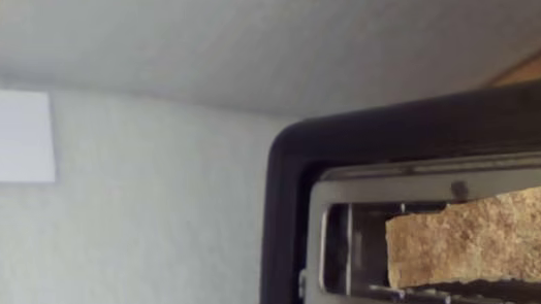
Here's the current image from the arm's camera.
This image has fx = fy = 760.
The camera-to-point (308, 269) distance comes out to 520 mm.
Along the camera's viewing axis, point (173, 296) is 606 mm out.
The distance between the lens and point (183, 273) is 621 mm.
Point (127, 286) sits 588 mm from the camera.
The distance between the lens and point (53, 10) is 562 mm.
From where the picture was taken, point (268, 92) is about 709 mm away.
